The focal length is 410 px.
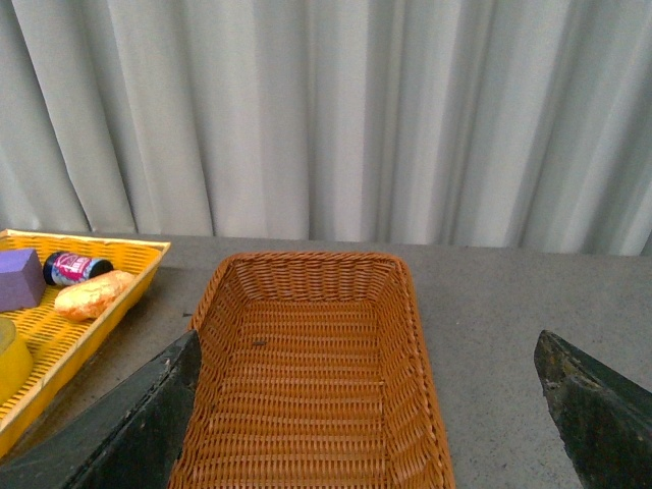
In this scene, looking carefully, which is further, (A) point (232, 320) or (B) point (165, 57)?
(B) point (165, 57)

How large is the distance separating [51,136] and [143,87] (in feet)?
0.638

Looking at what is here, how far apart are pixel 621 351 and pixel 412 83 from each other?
0.454m

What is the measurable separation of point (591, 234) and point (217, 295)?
0.626 m

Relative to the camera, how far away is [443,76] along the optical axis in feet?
1.905

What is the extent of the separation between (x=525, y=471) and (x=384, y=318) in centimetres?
20.7

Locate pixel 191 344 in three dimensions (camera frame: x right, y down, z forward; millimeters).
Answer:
(-31, 22, 94)

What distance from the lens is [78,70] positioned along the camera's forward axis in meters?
0.595

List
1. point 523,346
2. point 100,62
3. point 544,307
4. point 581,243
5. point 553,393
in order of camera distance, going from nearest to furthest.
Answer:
point 553,393 → point 523,346 → point 544,307 → point 100,62 → point 581,243

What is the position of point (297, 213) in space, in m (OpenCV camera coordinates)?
(-0.050, -0.063, 0.710)

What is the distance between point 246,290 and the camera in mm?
545

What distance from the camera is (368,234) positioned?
73.0 centimetres

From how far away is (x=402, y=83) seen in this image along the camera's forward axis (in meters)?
0.610

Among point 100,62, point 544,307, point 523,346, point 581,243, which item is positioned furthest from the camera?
point 581,243

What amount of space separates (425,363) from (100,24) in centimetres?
63.5

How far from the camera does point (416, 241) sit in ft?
2.382

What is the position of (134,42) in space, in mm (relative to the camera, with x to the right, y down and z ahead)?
(-264, -285, 553)

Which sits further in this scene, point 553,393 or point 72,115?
point 72,115

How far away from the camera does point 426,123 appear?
2.037 ft

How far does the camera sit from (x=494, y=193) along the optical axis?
0.668m

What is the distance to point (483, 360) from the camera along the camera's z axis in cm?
47.3

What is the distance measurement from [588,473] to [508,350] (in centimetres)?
44.3

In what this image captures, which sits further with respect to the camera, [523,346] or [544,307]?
[544,307]
